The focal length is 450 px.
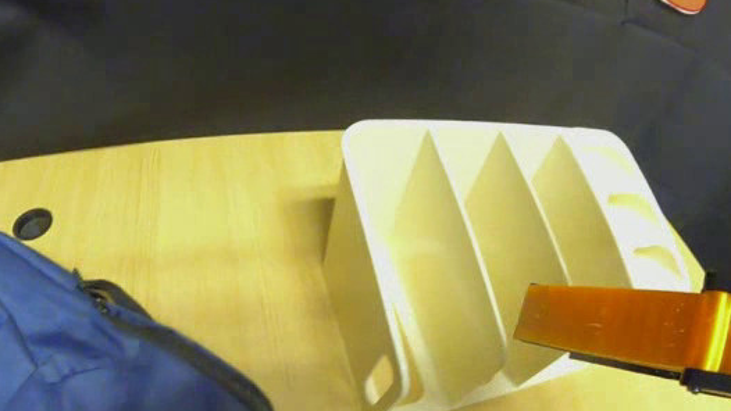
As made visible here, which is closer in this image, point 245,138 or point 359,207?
point 359,207

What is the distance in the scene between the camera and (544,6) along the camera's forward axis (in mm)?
469

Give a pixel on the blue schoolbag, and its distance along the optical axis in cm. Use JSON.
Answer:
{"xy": [7, 407], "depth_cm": 20.6}

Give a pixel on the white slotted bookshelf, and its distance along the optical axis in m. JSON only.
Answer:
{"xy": [474, 263], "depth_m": 0.338}

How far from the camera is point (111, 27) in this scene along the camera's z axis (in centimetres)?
35.7

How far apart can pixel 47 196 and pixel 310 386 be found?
0.42m

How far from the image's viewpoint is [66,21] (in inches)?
12.87

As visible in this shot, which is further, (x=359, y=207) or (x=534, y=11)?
(x=534, y=11)

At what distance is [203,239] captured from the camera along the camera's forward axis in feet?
1.54

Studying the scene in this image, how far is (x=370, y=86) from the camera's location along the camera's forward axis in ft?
1.83

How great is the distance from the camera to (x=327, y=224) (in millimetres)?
523

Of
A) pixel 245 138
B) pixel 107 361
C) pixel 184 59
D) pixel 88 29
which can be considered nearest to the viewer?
pixel 107 361

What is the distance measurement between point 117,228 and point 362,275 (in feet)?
1.01

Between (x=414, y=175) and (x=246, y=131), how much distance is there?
27.1 centimetres

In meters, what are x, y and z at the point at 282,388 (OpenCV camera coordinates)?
(-0.075, 0.192, 0.375)

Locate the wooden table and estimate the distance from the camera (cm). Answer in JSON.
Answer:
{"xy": [217, 233], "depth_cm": 48.1}

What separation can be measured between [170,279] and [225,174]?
181 mm

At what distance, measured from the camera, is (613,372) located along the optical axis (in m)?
0.45

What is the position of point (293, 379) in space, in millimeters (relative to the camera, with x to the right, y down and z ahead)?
(-66, 186, 384)

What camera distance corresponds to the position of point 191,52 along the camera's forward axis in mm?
423
